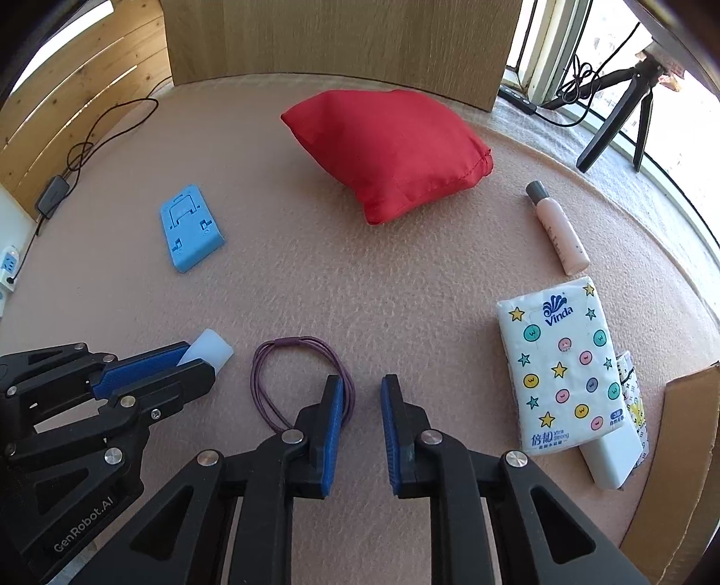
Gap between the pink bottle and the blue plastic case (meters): 0.20 meters
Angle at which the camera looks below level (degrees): 66°
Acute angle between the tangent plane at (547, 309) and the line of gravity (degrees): 63°
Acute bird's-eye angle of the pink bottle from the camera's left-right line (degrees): 78°
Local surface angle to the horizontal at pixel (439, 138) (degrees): 21°
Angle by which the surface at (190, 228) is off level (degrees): 3°
